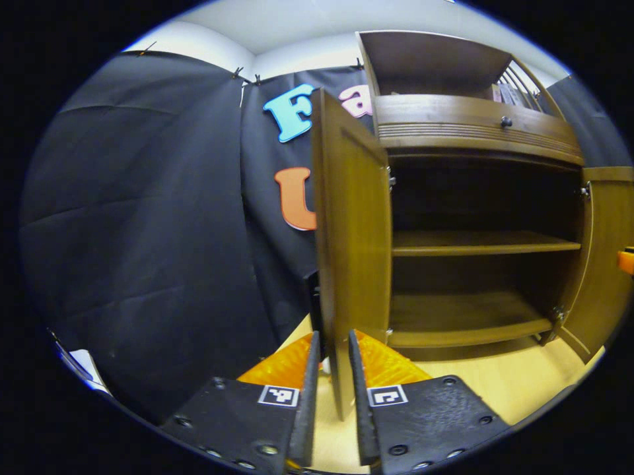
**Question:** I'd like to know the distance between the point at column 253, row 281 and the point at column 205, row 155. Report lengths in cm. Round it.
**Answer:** Roughly 57 cm.

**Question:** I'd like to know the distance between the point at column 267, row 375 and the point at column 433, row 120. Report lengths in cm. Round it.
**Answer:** Roughly 45 cm.

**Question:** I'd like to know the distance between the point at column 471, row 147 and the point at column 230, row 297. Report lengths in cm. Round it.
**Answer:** Roughly 85 cm.

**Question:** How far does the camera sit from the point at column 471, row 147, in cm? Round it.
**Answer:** Roughly 27 cm.

